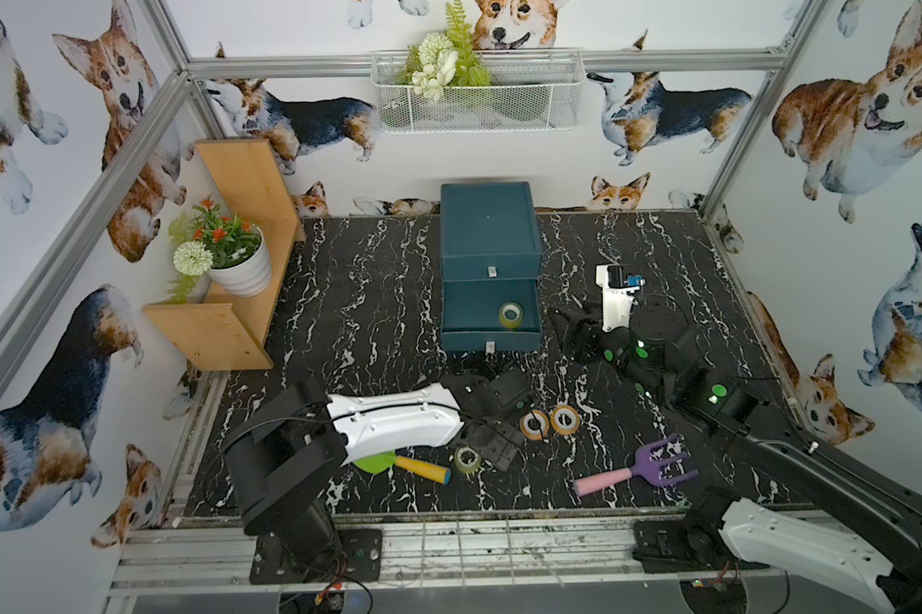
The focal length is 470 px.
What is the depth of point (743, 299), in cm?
112.8
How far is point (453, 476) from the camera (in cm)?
81.8
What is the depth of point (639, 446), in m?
0.86
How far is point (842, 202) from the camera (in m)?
0.85
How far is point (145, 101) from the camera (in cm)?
84.1
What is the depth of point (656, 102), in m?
1.05
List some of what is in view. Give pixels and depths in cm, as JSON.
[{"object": "wooden corner shelf", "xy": [227, 330], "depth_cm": 83.9}, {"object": "white potted flower plant", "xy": [208, 244], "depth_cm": 88.9}, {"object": "green fern white flowers", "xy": [439, 61], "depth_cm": 80.4}, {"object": "purple pink toy fork", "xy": [649, 467], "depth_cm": 83.9}]
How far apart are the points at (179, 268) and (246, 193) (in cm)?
27.5
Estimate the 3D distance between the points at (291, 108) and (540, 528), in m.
0.95
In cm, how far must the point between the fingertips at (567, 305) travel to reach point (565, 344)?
9.2
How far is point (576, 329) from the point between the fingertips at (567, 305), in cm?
9.6
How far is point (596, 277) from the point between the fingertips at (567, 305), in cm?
9.8
